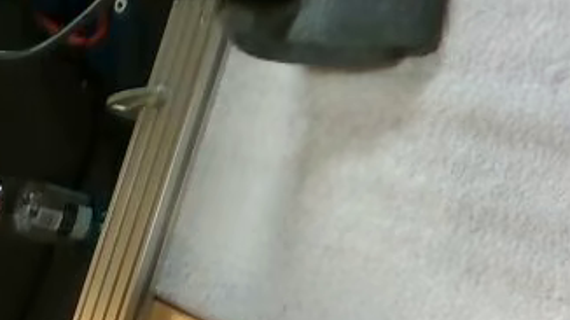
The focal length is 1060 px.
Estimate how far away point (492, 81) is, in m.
0.538
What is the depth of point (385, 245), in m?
0.572
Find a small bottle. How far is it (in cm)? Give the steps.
Location: (46, 212)
Edge pixels: (21, 235), (29, 181)
Span in the image = sqrt((29 - 21)**2 + (235 - 181)**2) = 55 px
Physical span ~ 7.0 cm
Distance = focal length * physical span / span in the image = 1060 * 7.0 / 55 = 134.9 cm
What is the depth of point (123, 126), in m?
1.287
